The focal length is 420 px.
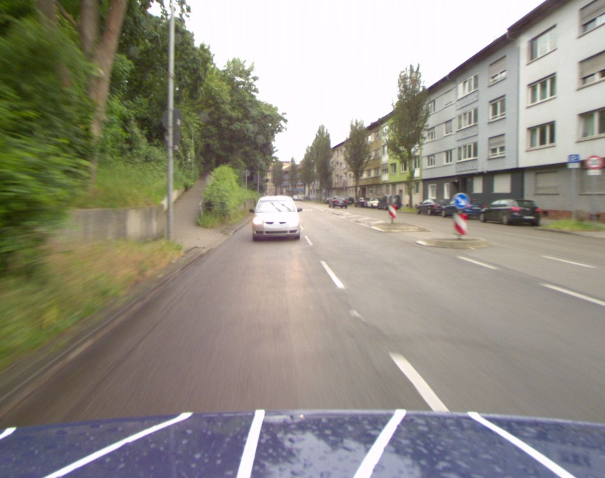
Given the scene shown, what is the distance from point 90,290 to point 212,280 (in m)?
3.21

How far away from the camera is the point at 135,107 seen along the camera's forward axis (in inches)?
808

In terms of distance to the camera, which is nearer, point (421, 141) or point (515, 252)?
point (515, 252)

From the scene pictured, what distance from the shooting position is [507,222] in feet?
78.9

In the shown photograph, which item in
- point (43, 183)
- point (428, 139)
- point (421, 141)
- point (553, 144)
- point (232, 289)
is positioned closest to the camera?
point (43, 183)

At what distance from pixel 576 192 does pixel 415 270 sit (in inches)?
848

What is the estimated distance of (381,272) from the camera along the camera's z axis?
894 cm

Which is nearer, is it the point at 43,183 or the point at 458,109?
the point at 43,183

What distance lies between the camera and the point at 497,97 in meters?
33.1

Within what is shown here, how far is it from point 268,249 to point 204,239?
12.5ft

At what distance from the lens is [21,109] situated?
7.18 metres

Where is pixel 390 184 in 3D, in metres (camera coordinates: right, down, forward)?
(12.43, -8.15, 62.55)

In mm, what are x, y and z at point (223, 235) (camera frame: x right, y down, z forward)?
(-3301, -182, 16590)

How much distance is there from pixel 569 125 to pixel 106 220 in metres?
26.2

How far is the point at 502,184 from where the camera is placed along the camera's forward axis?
111ft

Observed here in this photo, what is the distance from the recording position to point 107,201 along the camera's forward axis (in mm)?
10376

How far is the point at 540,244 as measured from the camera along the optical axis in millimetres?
13305

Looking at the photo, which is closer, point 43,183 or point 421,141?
point 43,183

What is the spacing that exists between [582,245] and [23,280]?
587 inches

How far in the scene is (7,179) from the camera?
4.33 metres

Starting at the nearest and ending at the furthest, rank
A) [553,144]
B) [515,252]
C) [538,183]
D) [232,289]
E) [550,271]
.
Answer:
[232,289] → [550,271] → [515,252] → [553,144] → [538,183]

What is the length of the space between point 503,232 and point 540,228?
13.7 feet

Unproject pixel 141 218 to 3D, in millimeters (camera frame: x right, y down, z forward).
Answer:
(-4816, -621, 11803)
